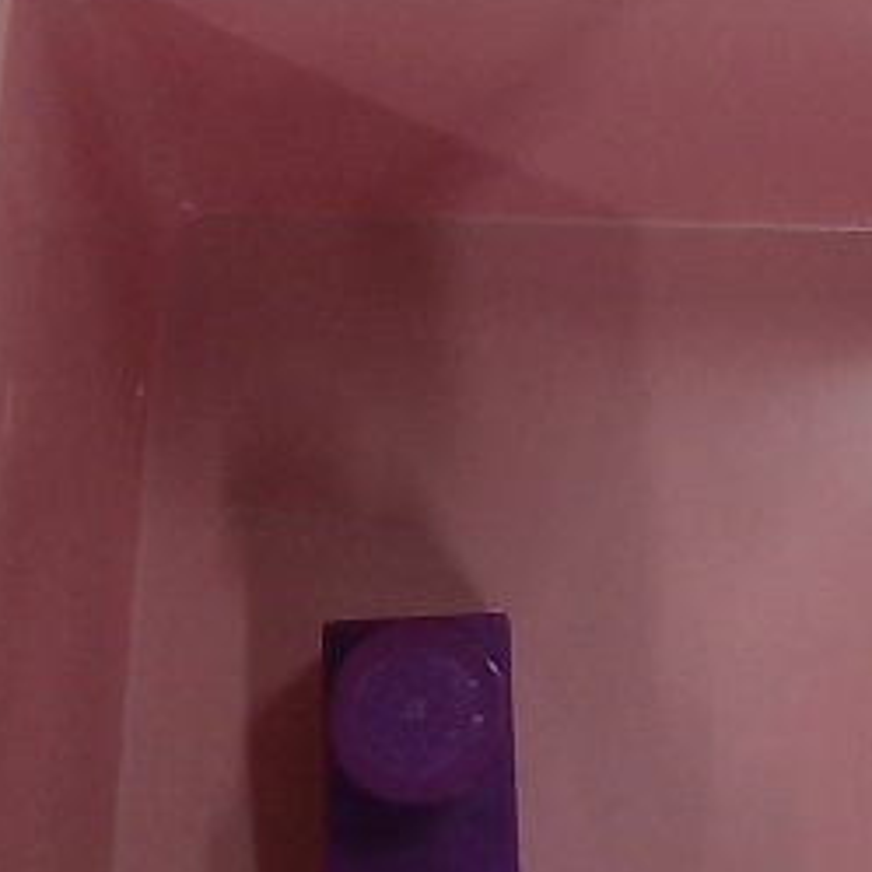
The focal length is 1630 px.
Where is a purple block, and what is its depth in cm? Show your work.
Position in the image: (421, 775)
Edge pixels: (325, 828), (515, 826)
Size in the image = sqrt((515 - 325)^2 + (828 - 826)^2) = 190 px
Actual size: about 3.0 cm
Depth = focal length * actual size / size in the image = 1630 * 3.0 / 190 = 25.7 cm
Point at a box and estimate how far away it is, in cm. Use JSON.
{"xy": [646, 295], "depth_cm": 33.1}
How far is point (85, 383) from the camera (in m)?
0.268
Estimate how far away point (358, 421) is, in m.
0.316
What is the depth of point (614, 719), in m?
0.302
